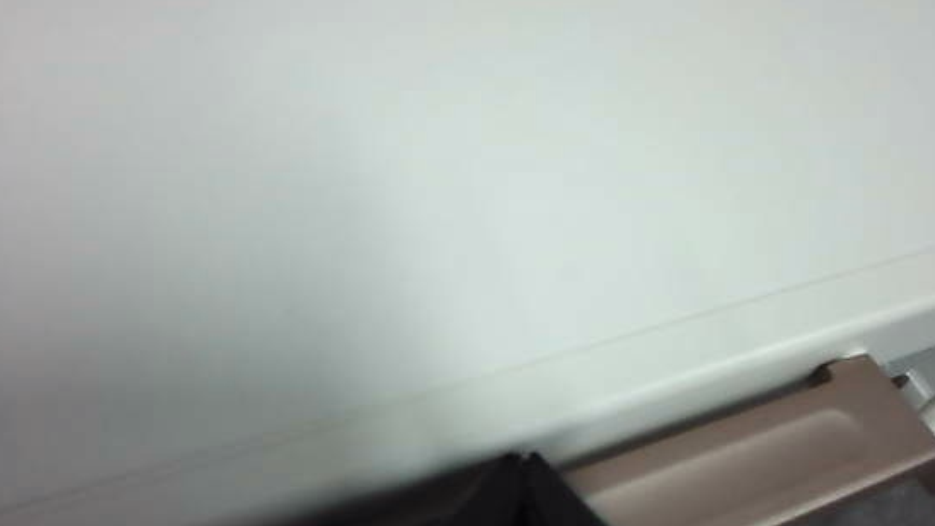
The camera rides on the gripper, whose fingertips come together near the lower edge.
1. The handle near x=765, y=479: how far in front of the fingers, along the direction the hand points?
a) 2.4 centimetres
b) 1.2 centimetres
a
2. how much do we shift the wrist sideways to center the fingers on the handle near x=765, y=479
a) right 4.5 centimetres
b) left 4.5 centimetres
a
